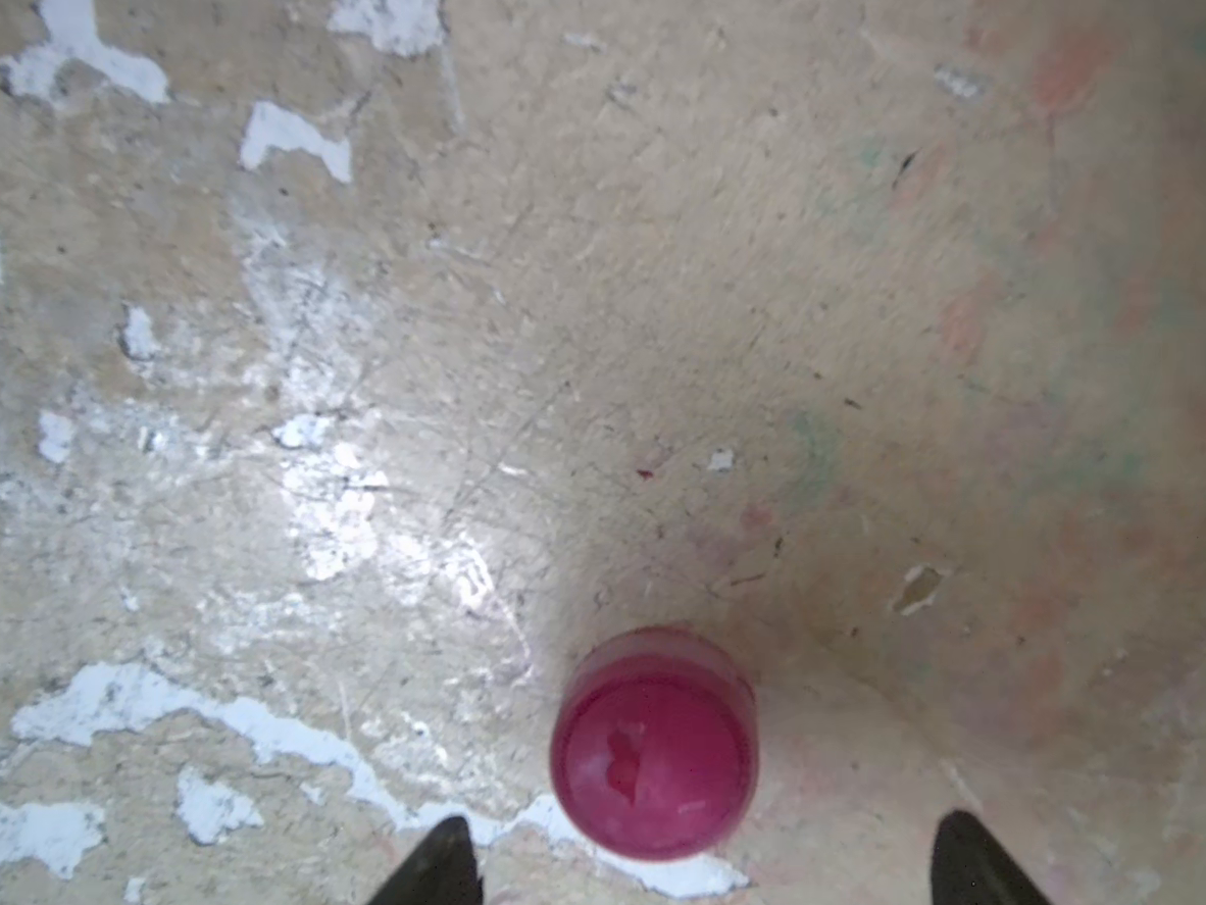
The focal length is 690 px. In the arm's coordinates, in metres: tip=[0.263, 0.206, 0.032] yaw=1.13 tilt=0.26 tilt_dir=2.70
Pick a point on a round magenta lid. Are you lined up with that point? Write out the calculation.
Round magenta lid: at (652, 748)
Where the gripper would land: (705, 799)
Gap right in the image ≈ -0.008 m
Gap up in the image ≈ 0.007 m
Image right, in the arm's axes = (cos(yaw), sin(yaw)) = (cos(1.13), sin(1.13)) = (0.427, 0.904)
Image up, in the arm's axes = (-sin(yaw), cos(yaw)) = (-0.904, 0.427)
Move = gap right × image right + gap up × image up = -0.008 × (0.427, 0.904) + 0.007 × (-0.904, 0.427) = (-0.010, -0.004) m
Target = tip + move = (0.263, 0.206) + (-0.010, -0.004) = (0.253, 0.202) m
Length of the move = √((-0.010)² + (-0.004)²) = 0.011 m
Lined up (within 0.02 m)? 0.011 < 0.02, so yes
